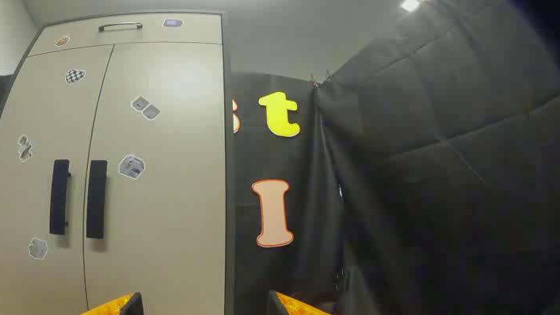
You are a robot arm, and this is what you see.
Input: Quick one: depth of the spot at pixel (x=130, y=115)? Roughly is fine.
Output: 405 millimetres.
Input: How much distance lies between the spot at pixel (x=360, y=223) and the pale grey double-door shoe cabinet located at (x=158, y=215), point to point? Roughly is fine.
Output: 769 millimetres.
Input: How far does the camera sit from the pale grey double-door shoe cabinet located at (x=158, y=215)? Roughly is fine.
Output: 371 millimetres.
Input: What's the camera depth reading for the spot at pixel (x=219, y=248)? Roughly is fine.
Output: 389 millimetres.
